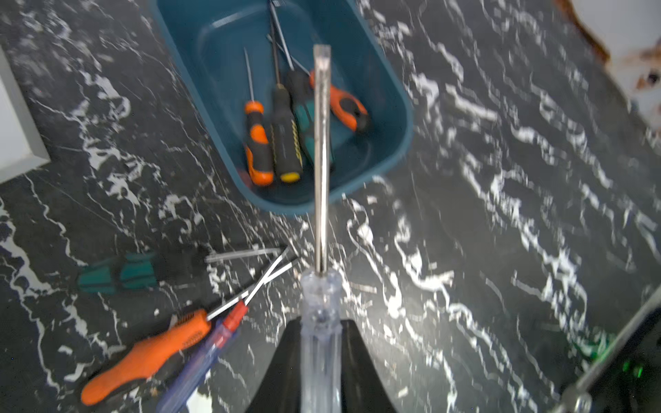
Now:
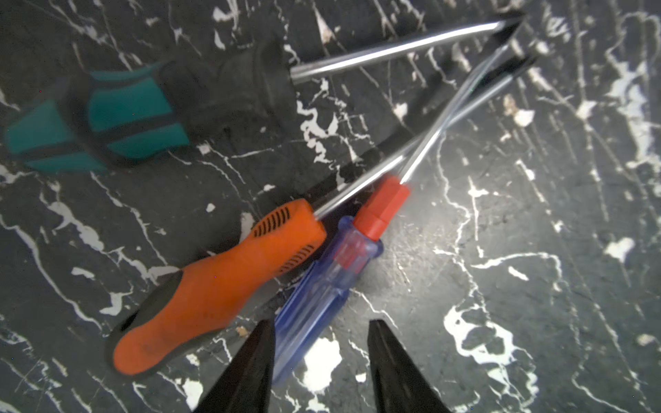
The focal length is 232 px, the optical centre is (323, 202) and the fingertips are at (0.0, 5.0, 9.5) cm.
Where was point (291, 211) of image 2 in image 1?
[195, 315]
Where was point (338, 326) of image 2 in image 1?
[212, 386]
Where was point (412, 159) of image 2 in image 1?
[251, 293]
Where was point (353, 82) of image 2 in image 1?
[233, 259]
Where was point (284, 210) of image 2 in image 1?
[192, 314]
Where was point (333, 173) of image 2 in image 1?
[221, 297]
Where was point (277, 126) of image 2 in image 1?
[198, 275]
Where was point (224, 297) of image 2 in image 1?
[151, 361]
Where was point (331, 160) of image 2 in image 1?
[220, 291]
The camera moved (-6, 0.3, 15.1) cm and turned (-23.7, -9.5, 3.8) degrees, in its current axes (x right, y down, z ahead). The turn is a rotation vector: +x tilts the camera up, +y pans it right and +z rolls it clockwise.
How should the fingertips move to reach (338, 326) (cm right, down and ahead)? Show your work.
In image 1: (212, 386)
Lens distortion: small, but non-square pixels can throw off triangulation
Estimated depth ≈ 11.5 cm
Right of the camera ≈ 0.8 cm
Down from the camera ≈ 5.8 cm
From the fingertips = (right, down, depth) − fingertips = (0.8, 5.8, 11.5) − (0.0, 5.0, 9.5) = (0.8, 0.8, 2.0) cm
Between the fingers? maybe
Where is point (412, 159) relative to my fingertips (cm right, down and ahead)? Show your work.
In image 1: (251, 293)
Lens distortion: small
With the camera's turn undone = (251, 293) rotated by (23.7, 9.5, -3.8) degrees = (298, 194)
Parallax in x = 298 − 412 = -114 px
Pixels from centre = 298 − 323 = -25 px
Depth = (focal length × move right − pixels from centre × move ahead) ÷ parallax = (232 × (-6) − (-25) × 15.1) ÷ (-114) = (-1392 − (-377.5)) ÷ (-114) = -1014.5 ÷ (-114) = 8.9 cm
Right of the camera = (x − centre x) × depth ÷ focal length = (412 − 323) × 8.9 ÷ 232 = 3.4 cm
Down from the camera = (y − centre y) × depth ÷ focal length = (159 − 202) × 8.9 ÷ 232 = -1.6 cm
From the fingertips = (right, down, depth) − fingertips = (3.4, -1.6, 8.9) − (0.0, 5.0, 9.5) = (3.4, -6.6, -0.6) cm
Between the fingers? no
